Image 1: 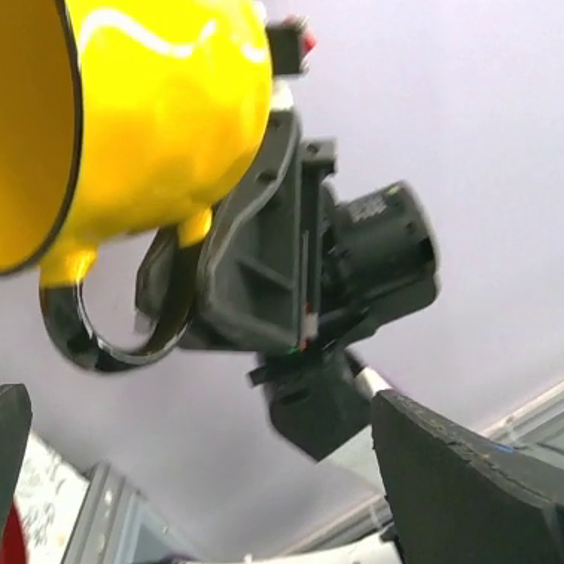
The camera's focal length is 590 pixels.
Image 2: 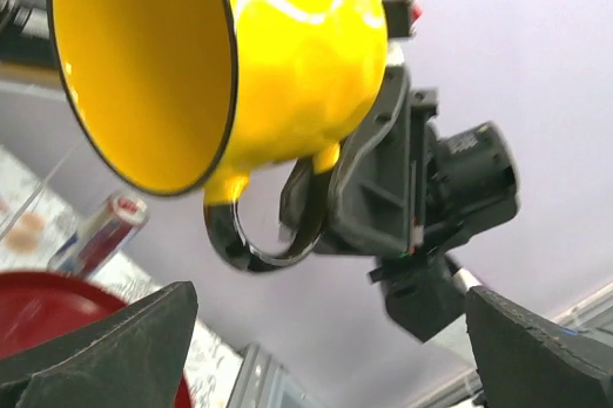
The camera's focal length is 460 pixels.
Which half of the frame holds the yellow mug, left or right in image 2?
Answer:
Left
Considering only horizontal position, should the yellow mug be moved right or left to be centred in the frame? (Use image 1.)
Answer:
Right
